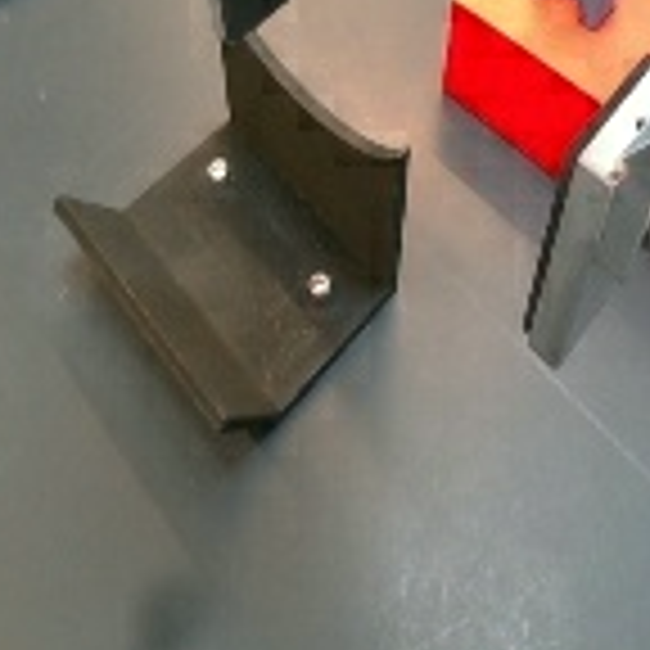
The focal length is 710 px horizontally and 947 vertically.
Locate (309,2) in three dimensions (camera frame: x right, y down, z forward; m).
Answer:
(-0.010, -0.151, 0.431)

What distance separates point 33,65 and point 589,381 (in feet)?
1.088

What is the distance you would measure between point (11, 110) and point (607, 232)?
1.207 ft

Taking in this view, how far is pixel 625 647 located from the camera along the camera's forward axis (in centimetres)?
27.2

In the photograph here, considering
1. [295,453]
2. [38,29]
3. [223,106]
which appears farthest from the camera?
[38,29]

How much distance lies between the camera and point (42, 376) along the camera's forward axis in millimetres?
325

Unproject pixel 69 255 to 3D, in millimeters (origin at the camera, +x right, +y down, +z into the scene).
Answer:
(-126, -26, 354)

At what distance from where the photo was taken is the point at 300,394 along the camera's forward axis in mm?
316

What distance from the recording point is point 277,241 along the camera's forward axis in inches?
13.62

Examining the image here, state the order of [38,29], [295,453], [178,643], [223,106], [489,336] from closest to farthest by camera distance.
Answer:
[178,643], [295,453], [489,336], [223,106], [38,29]

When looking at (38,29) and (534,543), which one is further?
(38,29)

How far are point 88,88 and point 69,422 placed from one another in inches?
6.30

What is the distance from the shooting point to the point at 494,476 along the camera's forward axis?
30.2 centimetres

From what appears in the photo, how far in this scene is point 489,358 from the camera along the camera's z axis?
326 millimetres

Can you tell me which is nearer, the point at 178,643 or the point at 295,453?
the point at 178,643

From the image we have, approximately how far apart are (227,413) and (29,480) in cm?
9.4

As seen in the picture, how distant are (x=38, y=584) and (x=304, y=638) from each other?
0.107m

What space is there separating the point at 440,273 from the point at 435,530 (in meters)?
0.099

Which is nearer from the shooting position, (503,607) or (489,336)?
(503,607)

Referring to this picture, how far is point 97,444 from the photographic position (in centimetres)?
31.1

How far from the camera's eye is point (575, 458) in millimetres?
305

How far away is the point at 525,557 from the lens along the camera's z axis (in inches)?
11.30

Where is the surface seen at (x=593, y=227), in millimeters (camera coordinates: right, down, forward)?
(43, -12, 111)
